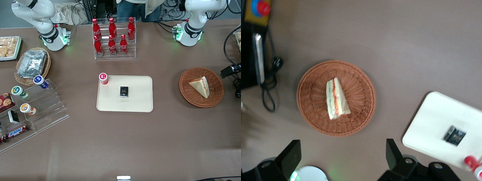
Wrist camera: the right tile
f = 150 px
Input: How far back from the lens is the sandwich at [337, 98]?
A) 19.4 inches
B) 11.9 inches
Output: A) 19.4 inches
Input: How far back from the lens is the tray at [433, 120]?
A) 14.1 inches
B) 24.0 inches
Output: B) 24.0 inches
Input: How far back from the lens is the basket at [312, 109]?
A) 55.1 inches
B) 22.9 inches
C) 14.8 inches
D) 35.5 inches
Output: B) 22.9 inches
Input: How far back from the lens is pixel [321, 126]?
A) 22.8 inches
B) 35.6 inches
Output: A) 22.8 inches
